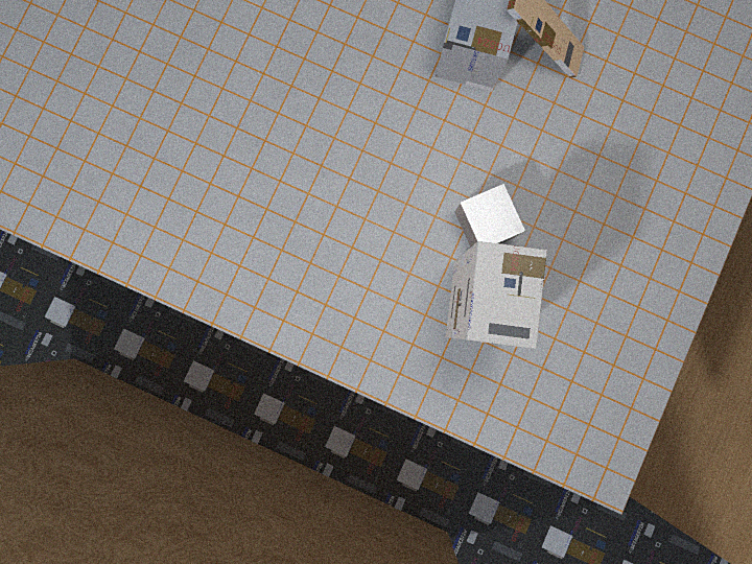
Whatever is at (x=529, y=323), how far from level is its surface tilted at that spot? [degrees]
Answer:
0
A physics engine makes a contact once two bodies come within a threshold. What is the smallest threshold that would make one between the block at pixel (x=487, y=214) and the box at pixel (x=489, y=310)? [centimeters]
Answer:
1.1
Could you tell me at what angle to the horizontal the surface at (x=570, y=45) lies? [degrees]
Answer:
45
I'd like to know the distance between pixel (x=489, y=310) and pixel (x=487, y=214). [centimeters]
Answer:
17.9
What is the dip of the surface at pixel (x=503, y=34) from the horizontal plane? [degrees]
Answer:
0
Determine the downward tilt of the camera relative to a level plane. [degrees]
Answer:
85
